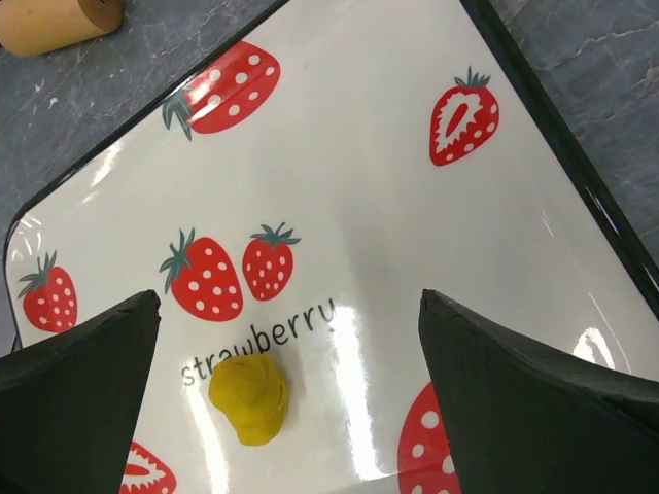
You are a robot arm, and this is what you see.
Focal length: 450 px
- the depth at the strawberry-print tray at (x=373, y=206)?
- 22.6 cm
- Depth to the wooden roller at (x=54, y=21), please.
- 28.7 cm
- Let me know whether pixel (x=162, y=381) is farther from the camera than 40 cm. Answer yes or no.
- No
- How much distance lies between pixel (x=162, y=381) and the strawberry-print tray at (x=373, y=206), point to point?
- 16.6 cm
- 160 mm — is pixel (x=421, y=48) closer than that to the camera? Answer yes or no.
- No
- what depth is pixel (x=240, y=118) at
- 25.9 cm
